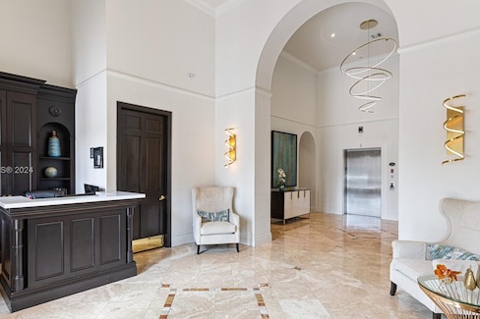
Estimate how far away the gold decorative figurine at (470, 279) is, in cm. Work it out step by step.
Opposite edges: (467, 268), (472, 291)
Actual span ≈ 16.6 cm
Span in the image = sqrt((472 - 467)^2 + (291 - 268)^2) = 24 px
Focal length ≈ 270 px
Distance from the camera = focal length * actual span / span in the image = 270 * 16.6 / 24 = 186.8 cm
